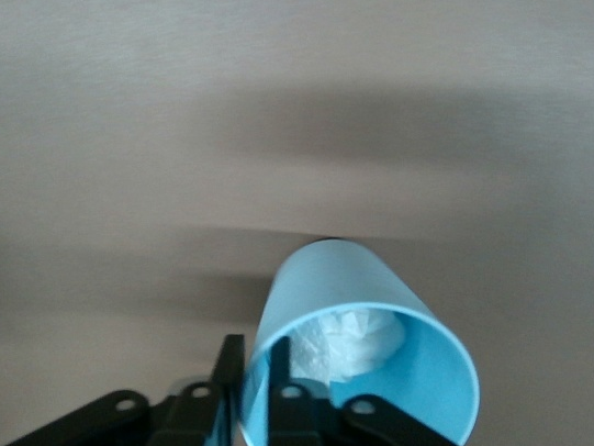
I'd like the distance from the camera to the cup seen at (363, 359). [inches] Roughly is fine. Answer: It's about 7 in away.
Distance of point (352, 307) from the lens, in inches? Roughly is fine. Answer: Roughly 5 in from the viewpoint.
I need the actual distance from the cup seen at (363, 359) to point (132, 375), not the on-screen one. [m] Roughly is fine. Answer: ~0.13 m
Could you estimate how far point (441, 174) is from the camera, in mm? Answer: It's roughly 196 mm from the lens.
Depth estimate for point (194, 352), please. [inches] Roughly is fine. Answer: Approximately 9 in.
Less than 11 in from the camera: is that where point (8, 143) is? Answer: Yes.
